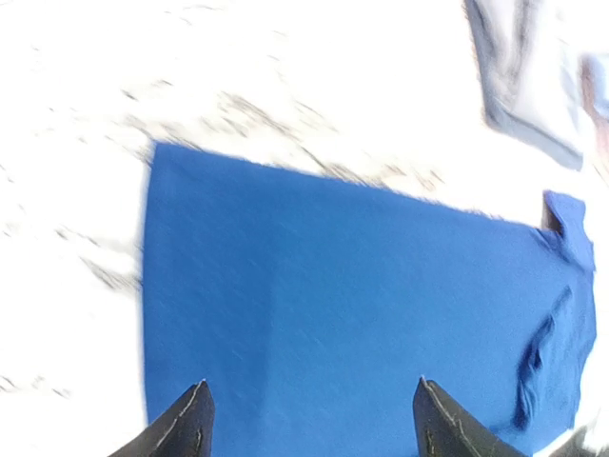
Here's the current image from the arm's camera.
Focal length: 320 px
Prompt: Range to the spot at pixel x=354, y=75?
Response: ~0.227 meters.

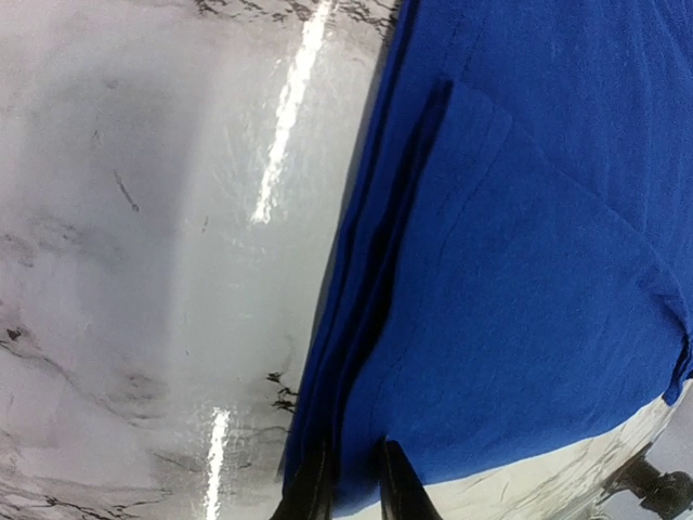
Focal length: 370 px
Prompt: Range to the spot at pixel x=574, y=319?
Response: ~0.125 meters.

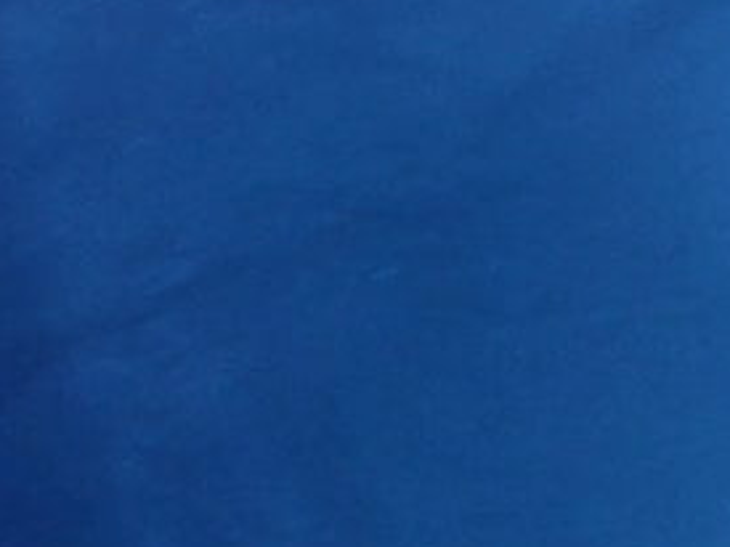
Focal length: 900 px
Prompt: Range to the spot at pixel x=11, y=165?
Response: ~0.174 meters.

